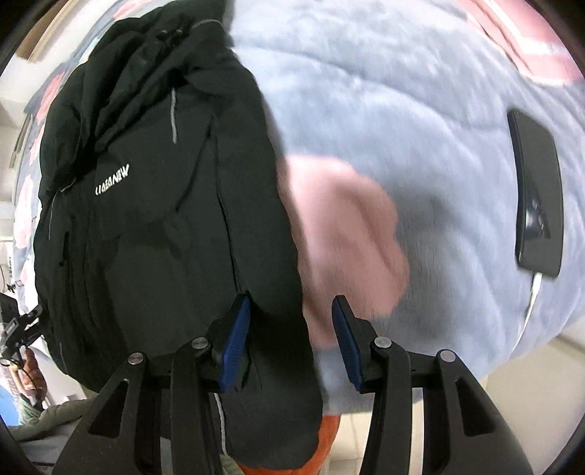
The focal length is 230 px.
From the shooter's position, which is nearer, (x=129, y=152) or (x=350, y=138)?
(x=350, y=138)

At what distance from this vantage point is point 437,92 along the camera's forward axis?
4.98 inches

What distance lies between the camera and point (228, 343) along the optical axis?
0.249ft

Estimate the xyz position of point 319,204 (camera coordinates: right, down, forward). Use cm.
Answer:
(1.8, -2.4, 14.0)

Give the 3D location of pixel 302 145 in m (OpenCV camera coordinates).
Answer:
(0.008, -0.067, 0.144)

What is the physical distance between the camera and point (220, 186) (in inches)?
5.68

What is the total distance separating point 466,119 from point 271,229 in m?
0.183

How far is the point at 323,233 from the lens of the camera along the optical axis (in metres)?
0.139

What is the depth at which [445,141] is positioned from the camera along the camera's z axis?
4.84 inches

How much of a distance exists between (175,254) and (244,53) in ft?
0.670

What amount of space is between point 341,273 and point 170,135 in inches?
7.00

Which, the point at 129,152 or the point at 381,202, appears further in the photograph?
the point at 129,152

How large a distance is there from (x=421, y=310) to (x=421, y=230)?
0.168 feet

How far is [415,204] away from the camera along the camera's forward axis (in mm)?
127

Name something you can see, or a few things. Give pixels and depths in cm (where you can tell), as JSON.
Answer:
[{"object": "phone", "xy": [538, 197]}, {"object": "blanket", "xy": [402, 110], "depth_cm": 13.2}]

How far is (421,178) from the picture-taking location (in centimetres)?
12.7

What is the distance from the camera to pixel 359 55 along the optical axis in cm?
14.1
